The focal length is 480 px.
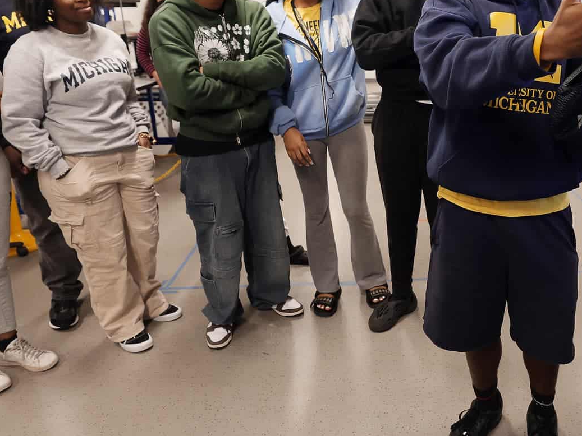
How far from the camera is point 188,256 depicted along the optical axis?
3.02 meters

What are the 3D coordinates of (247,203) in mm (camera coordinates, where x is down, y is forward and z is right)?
(-68, 2059, -160)

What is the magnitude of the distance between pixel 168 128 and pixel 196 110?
137 inches

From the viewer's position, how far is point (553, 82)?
3.04 ft

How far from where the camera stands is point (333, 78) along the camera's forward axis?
1.92 metres

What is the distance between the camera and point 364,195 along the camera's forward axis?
210 cm

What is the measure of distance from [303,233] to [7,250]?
1.58 metres

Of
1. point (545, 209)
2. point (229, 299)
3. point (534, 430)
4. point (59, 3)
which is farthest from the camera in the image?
point (229, 299)

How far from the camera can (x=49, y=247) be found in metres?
2.46

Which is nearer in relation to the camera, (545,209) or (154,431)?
(545,209)

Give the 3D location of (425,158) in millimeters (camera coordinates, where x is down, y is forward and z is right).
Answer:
(-236, 1800, 530)

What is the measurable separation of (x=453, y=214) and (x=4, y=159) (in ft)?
5.34

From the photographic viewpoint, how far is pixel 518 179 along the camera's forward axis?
1.02m

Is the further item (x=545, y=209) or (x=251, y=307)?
(x=251, y=307)

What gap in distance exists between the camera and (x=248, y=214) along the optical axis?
2.09 metres

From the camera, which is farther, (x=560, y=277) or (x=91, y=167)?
(x=91, y=167)

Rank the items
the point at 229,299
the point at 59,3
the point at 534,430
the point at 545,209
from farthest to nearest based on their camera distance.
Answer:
the point at 229,299 > the point at 59,3 > the point at 534,430 > the point at 545,209

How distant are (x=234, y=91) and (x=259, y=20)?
0.32 m

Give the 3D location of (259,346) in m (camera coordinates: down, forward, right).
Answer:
(0.53, 2.14, -0.11)

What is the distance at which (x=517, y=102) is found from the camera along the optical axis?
0.96 meters

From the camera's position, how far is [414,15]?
163 cm

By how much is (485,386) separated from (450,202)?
24.9 inches

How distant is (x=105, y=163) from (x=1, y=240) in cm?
44
